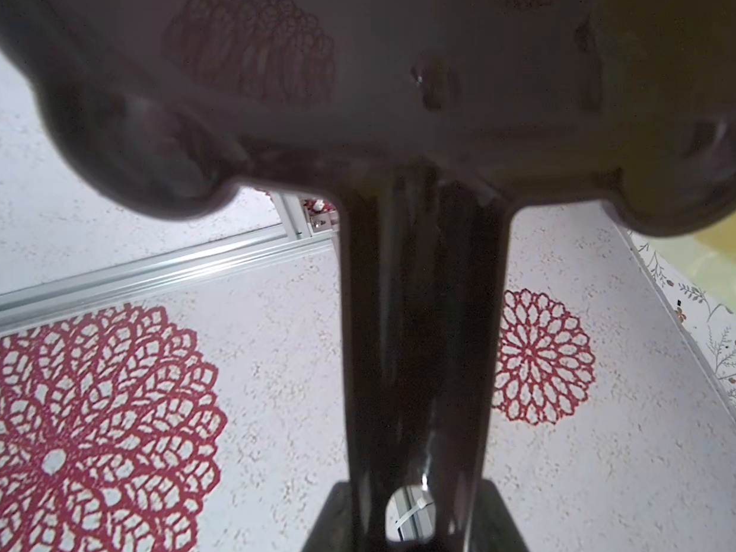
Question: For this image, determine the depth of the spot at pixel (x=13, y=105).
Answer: 36.6 centimeters.

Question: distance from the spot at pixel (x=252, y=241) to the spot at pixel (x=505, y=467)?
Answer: 42.3 centimeters.

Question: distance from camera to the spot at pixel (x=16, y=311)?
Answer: 56.5 centimeters.

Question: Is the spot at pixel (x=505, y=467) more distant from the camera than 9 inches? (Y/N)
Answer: Y.

